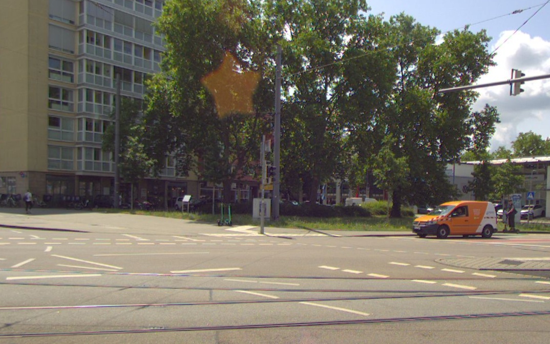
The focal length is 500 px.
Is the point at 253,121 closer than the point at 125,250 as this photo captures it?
No

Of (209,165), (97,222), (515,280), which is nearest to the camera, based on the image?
(515,280)

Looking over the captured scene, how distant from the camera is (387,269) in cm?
1069

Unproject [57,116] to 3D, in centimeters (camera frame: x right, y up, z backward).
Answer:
(-2069, 503, -4926)

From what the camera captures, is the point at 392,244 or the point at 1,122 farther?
the point at 1,122

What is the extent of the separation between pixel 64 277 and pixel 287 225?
18.5 meters

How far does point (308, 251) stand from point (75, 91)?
141 ft

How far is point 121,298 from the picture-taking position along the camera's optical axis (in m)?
7.42

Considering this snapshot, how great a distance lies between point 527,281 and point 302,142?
38577 mm

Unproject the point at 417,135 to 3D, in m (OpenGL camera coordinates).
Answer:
(13.66, 3.32, -48.14)

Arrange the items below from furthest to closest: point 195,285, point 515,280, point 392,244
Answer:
point 392,244
point 515,280
point 195,285

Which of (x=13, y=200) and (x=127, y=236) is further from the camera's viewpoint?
(x=13, y=200)

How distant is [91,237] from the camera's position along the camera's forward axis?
738 inches

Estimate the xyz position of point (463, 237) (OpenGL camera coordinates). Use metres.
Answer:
(8.34, -2.77, -21.92)

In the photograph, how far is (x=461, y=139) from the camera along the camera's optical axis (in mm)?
43729

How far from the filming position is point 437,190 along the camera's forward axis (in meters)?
47.4

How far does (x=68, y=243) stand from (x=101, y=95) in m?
39.0

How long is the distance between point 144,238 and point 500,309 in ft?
48.3

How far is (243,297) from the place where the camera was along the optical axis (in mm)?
7718

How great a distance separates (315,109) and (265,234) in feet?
55.8

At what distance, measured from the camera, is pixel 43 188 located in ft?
158

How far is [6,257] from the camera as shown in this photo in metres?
12.1

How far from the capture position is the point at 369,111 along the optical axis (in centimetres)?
4963
